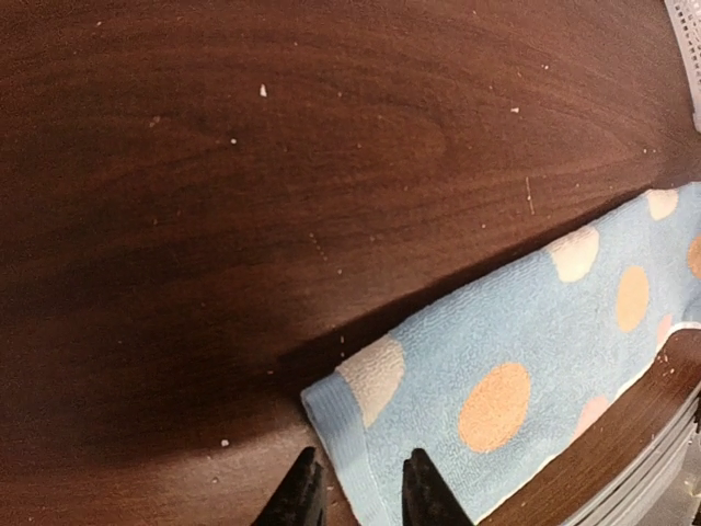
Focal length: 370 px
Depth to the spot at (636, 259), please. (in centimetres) 20.4cm
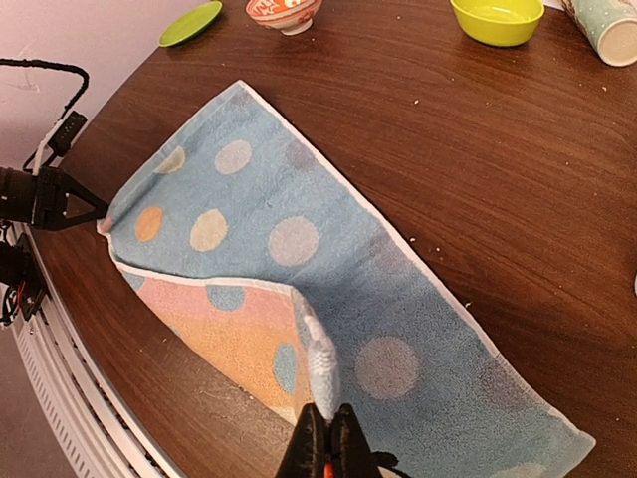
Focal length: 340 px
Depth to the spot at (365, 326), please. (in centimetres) 23.9cm
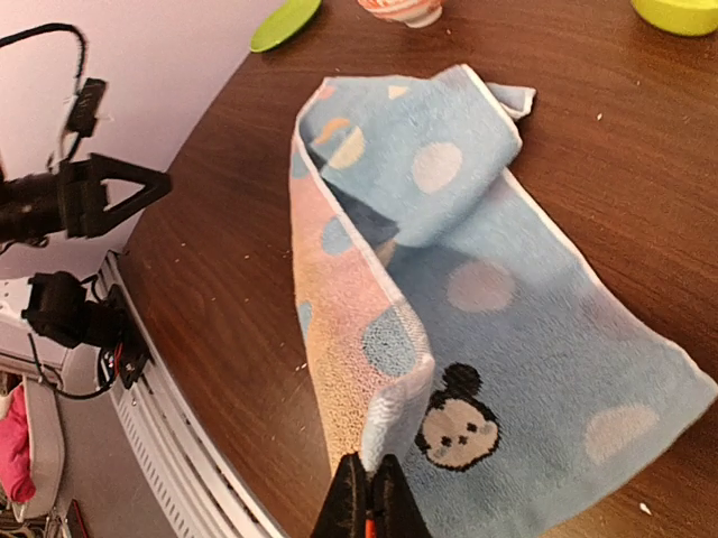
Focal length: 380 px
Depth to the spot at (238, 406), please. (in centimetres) 32.3cm
